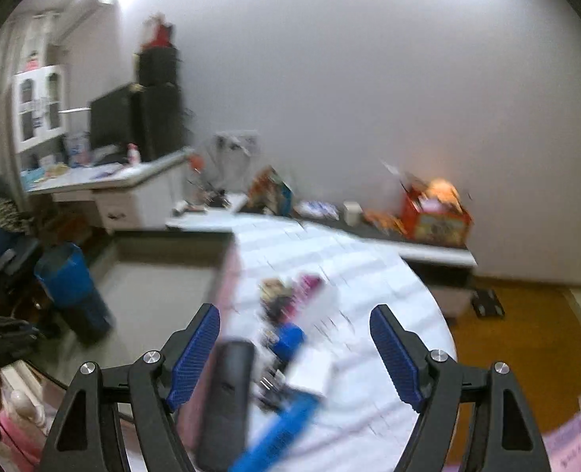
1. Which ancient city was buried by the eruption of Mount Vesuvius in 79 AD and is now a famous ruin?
Pompeii was buried by the eruption of Mount Vesuvius in 79 AD.
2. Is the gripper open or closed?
It is open.
3. Judging by depth only, is the spot located at (337, 266) nearer to the viewer than point (329, 54)? True or false?
true
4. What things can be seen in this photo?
There is a white table with a pile of small blue, black, white and pink items, an open bin, a desk with a dark monitor, a wooden floor and two gripper fingers with blue tips.
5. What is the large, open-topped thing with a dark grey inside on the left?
It is an open box or bin.
